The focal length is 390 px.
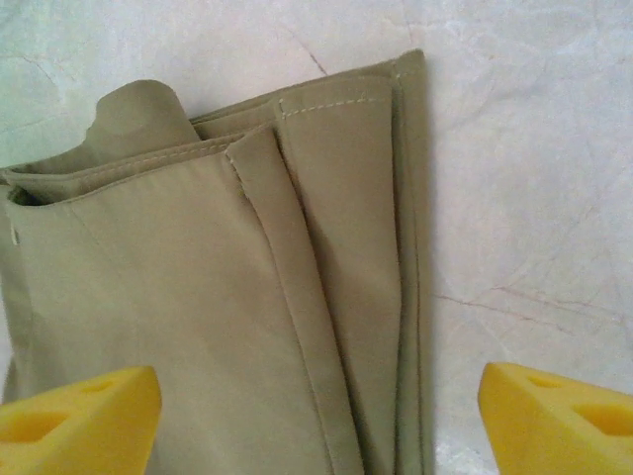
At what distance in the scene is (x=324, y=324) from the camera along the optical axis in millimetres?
125

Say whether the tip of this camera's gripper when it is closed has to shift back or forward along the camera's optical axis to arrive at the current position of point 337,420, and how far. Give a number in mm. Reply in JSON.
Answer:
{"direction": "forward", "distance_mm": 35}

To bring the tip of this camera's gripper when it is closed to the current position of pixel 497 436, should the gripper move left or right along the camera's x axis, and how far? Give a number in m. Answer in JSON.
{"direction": "right", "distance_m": 0.040}

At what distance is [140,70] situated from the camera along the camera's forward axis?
0.577 ft

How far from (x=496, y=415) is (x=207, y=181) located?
0.348 feet

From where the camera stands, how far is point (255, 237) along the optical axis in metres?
0.13

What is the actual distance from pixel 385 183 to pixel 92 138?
11.8 cm

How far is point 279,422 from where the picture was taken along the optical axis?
0.450 feet

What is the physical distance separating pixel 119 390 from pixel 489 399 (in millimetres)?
81

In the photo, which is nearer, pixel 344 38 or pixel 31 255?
pixel 344 38

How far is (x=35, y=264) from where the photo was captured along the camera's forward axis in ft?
0.63

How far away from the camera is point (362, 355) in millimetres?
126

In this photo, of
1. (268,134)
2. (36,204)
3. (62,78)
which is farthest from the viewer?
(62,78)

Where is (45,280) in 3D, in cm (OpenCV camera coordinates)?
(-13.4, 2.1, 19.3)

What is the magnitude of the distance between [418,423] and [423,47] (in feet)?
0.39

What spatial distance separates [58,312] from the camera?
199 mm

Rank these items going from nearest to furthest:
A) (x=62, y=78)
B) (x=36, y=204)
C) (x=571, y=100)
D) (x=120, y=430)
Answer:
(x=120, y=430) → (x=571, y=100) → (x=36, y=204) → (x=62, y=78)

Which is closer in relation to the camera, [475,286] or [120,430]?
[120,430]

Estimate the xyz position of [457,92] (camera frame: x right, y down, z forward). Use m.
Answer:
(0.042, -0.043, 0.112)

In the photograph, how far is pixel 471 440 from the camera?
122mm

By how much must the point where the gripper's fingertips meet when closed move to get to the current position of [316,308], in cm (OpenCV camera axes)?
(0.0, -1.3, 3.2)

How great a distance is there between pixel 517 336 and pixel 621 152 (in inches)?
2.17

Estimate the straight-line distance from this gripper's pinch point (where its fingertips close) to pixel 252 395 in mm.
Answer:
57

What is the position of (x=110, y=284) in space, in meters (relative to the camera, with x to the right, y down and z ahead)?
(-0.089, 0.020, 0.171)

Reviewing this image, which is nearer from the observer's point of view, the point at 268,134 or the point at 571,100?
the point at 571,100

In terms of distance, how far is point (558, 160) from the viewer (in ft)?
0.34

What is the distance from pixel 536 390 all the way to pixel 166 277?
127 mm
